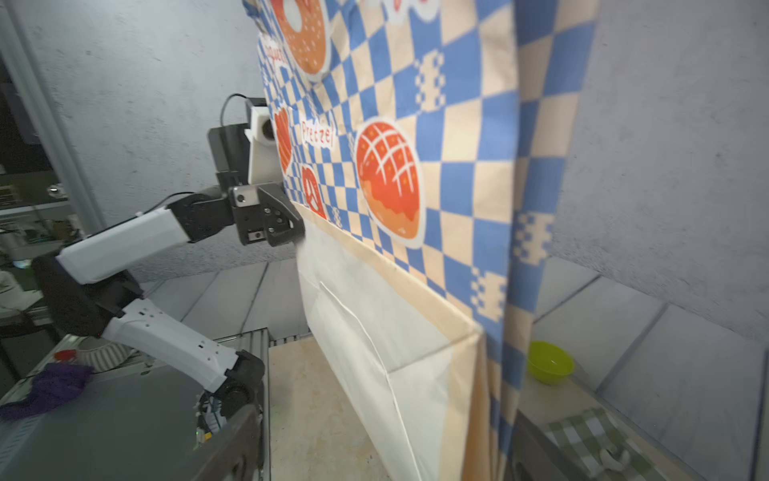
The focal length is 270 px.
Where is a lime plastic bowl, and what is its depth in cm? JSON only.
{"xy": [551, 364], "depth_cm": 64.5}
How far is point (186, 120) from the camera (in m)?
0.569
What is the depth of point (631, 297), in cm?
55.4
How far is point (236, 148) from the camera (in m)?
0.338
